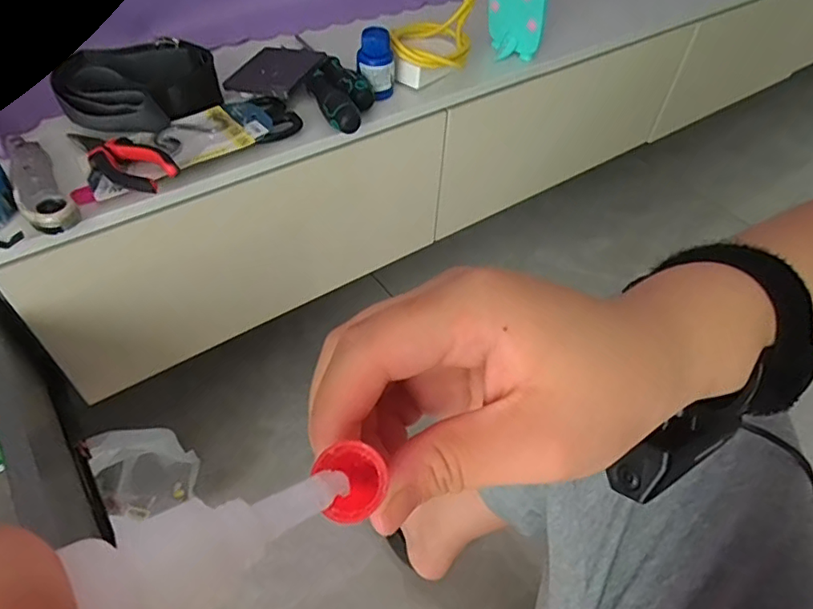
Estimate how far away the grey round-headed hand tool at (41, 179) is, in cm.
49.0
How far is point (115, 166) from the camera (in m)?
0.494
